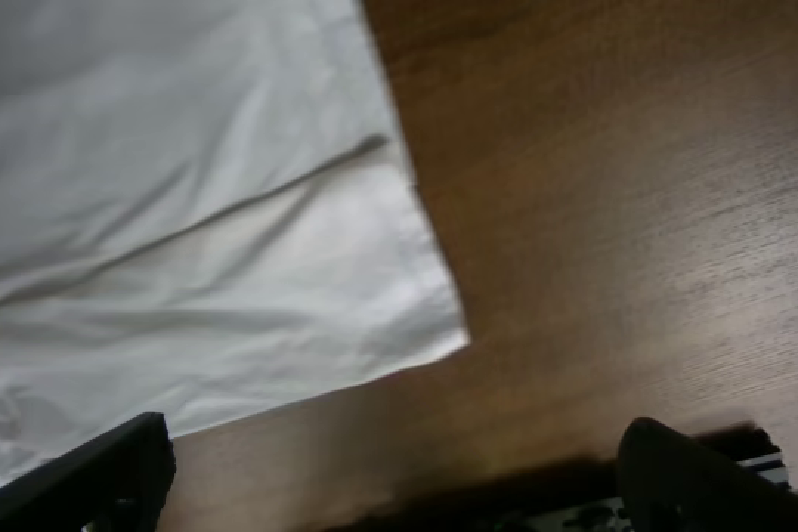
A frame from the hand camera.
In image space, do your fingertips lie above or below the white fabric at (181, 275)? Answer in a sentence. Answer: The fingertips appear below the white fabric at (181, 275) in the picture.
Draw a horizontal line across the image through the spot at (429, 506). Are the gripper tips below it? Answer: No.
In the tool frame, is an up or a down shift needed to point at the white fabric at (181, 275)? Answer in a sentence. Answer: Move the gripper down.
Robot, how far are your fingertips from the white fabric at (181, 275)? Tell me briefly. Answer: About 31 centimetres straight-line.
